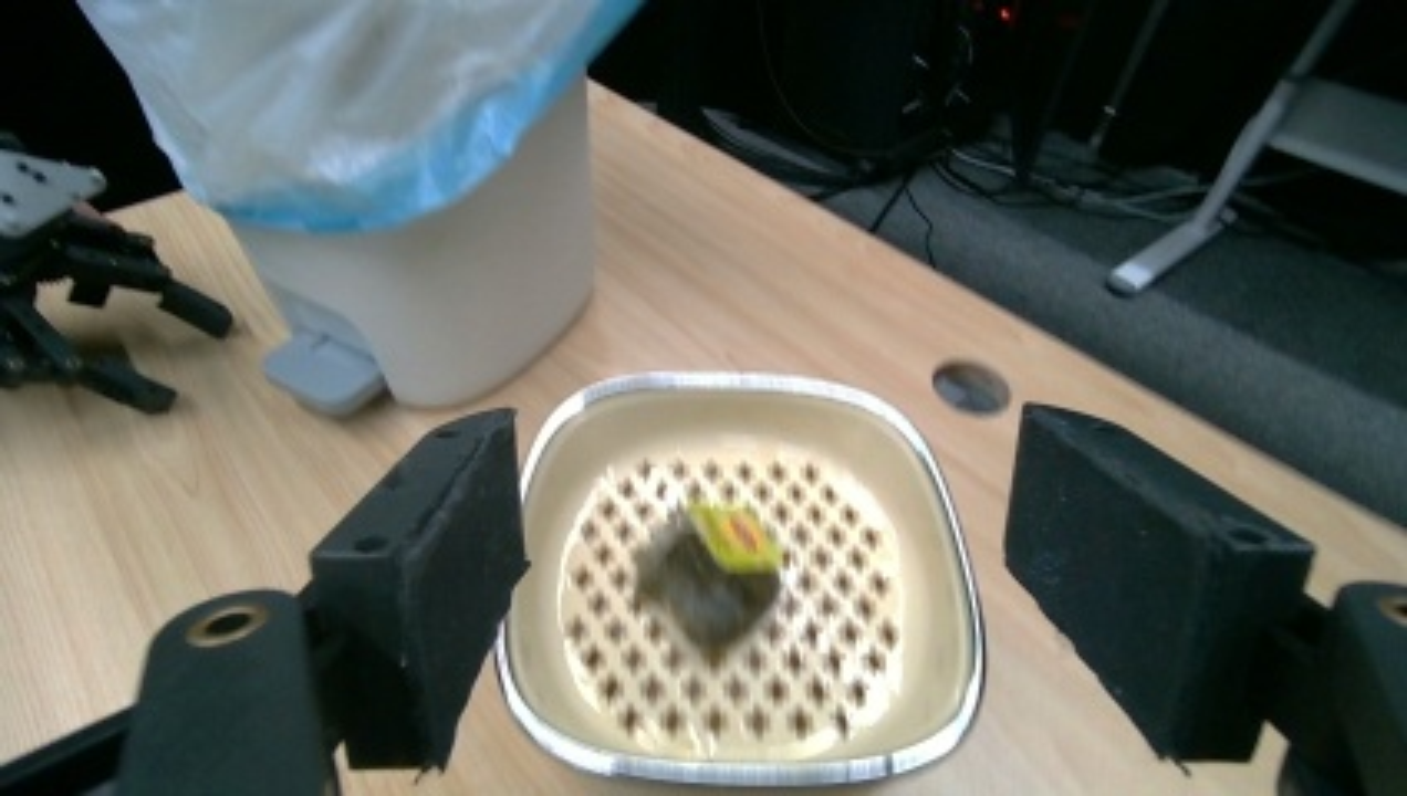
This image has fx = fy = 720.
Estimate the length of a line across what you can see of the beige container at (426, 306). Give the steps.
Physical size: about 19.5 cm
Edges: (289, 339), (592, 213)
Size in pixels = sqrt((592 - 289)^2 + (339 - 213)^2) = 328 px
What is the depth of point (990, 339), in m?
0.492
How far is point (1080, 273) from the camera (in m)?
1.691
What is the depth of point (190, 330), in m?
0.468
